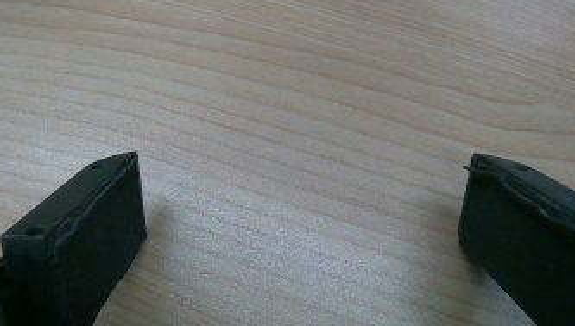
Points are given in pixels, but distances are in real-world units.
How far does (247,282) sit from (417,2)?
11.9cm

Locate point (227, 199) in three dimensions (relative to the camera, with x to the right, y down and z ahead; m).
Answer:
(-0.018, 0.010, 0.108)

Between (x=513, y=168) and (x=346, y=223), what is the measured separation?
1.73 inches

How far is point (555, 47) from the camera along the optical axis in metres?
0.136

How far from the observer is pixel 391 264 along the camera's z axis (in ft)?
0.337

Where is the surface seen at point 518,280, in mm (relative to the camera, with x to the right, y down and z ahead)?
(44, 22, 74)

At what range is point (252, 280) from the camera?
0.326ft

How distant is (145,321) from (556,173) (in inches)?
4.89

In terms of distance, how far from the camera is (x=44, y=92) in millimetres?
119

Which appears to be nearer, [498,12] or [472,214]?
[472,214]

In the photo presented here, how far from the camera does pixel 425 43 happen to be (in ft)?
0.443

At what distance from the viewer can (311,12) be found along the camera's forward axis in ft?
0.456

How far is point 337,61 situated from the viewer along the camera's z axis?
130 mm

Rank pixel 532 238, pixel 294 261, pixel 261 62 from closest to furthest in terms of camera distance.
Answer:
pixel 532 238
pixel 294 261
pixel 261 62

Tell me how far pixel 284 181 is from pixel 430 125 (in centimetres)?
5.1

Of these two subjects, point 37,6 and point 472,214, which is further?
point 37,6

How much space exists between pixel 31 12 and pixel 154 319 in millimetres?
120

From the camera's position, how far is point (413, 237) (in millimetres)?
106

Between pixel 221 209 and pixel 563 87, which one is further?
pixel 563 87

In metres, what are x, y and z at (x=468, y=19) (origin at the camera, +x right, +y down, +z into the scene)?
(0.067, -0.054, 0.141)

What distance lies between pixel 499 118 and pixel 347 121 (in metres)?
0.049

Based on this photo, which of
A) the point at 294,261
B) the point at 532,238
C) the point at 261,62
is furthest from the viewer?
the point at 261,62

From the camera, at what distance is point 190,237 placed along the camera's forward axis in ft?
0.338
